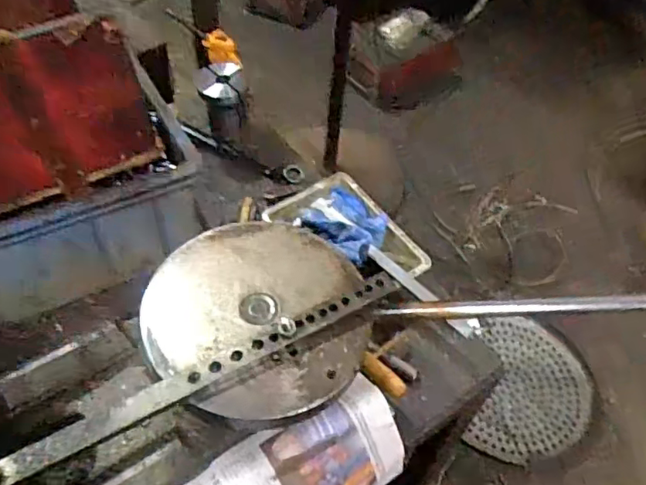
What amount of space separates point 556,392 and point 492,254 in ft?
1.269

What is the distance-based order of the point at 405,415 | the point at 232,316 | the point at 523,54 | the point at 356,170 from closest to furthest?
the point at 232,316 < the point at 405,415 < the point at 356,170 < the point at 523,54

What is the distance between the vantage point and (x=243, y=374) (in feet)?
1.488

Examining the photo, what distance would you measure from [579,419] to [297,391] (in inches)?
44.85

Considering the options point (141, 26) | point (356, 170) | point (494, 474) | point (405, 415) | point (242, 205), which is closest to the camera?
point (405, 415)

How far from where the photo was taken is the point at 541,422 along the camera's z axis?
4.437 ft

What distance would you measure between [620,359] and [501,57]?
1322 millimetres

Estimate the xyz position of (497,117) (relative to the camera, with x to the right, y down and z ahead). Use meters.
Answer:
(0.696, -0.498, 2.320)

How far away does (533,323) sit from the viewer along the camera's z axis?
146.6cm

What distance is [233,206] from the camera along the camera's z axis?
0.747m

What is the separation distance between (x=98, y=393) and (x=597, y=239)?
5.536 feet

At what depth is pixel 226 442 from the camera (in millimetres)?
465

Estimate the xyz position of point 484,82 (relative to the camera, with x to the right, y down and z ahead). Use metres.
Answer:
(0.633, -0.630, 2.284)

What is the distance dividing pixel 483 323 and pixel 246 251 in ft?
3.441

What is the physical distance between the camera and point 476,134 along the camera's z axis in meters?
2.294

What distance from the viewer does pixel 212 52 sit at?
862 mm

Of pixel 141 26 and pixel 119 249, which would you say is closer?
pixel 119 249

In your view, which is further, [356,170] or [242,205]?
[356,170]

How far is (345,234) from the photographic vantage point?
0.640 metres

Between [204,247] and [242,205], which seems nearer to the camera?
[204,247]

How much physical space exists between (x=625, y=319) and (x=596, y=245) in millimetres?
427

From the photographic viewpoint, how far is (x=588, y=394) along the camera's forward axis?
4.541 ft

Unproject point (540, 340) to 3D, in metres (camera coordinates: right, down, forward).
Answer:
(0.542, 0.243, 1.447)
